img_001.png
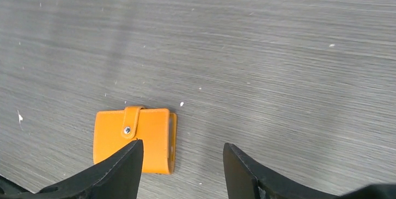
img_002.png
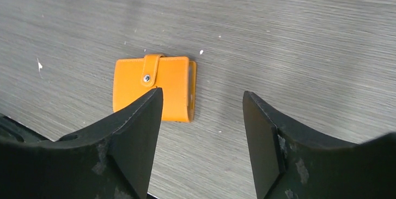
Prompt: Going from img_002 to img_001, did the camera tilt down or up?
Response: up

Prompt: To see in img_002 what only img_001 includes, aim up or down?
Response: up

